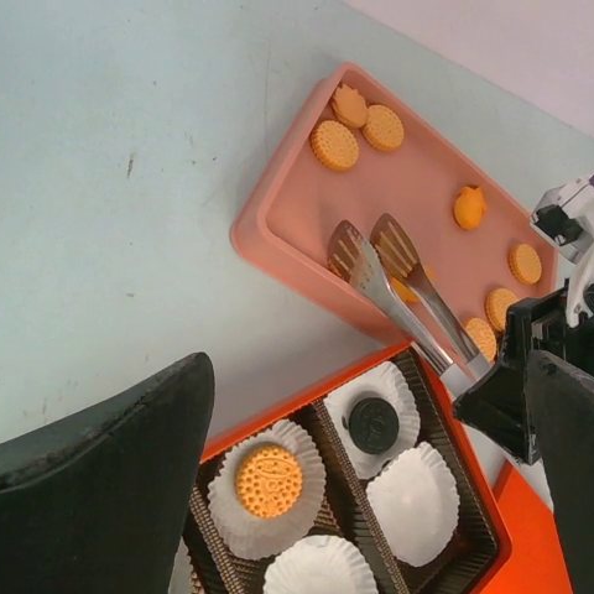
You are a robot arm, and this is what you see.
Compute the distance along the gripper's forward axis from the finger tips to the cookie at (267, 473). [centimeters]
6.3 cm.

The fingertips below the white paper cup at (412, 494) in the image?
No.

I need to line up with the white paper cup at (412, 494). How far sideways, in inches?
Right 1.4 in.

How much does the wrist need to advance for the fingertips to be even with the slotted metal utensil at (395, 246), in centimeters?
25.0 cm.

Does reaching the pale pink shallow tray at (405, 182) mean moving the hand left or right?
Right.

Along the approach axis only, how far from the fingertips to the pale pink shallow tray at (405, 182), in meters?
0.354 m.

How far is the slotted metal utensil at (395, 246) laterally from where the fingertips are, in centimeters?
Right 2.1 cm.

